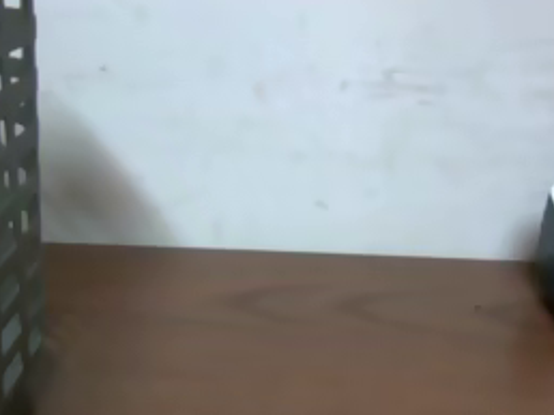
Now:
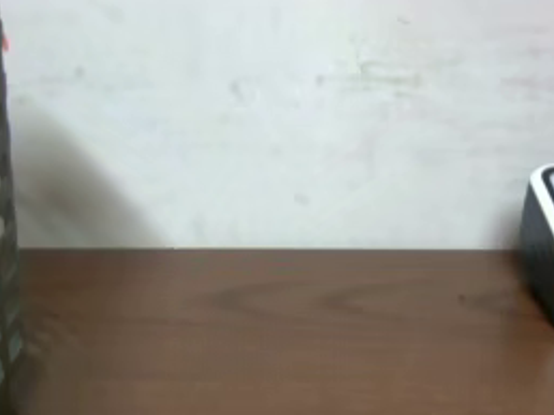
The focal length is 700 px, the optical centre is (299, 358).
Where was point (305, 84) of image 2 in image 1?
[329, 89]
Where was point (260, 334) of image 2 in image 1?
[276, 337]
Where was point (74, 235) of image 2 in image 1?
[91, 231]
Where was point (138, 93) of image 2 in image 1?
[162, 92]
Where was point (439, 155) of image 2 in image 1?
[459, 165]
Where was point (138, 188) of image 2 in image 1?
[158, 186]
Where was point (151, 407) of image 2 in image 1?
[166, 406]
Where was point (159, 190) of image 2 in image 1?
[179, 189]
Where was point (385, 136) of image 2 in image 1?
[406, 144]
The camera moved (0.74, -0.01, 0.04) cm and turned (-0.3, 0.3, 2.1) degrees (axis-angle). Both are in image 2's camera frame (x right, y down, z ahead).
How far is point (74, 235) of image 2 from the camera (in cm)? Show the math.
Match in image 1: (91, 231)
Lens distortion: small
With the camera's turn undone = (91, 231) rotated by (0.3, -0.3, -2.1) degrees = (82, 235)
Parallax in x = 82 - 74 = 8 px, too small to triangulate
Estimated depth ≈ 61.4 cm
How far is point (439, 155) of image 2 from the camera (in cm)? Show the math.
Match in image 1: (459, 165)
Lens distortion: small
With the camera's turn undone = (459, 165) rotated by (0.3, -0.3, -2.1) degrees = (448, 156)
Parallax in x = 448 - 439 = 9 px, too small to triangulate
Estimated depth ≈ 58.0 cm
